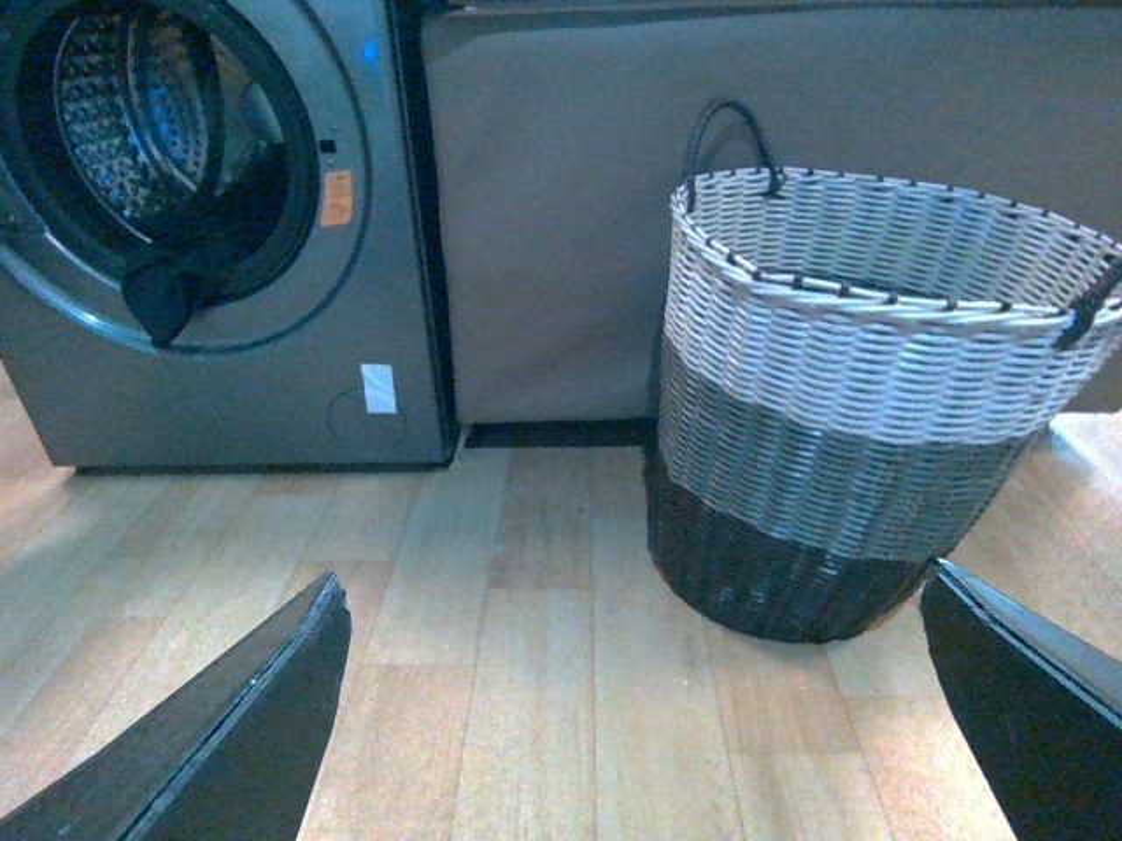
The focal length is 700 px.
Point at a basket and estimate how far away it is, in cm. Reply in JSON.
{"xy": [859, 403], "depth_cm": 59.4}
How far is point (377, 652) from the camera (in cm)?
77.5
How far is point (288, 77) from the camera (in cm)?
77.1
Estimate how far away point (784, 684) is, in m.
0.736
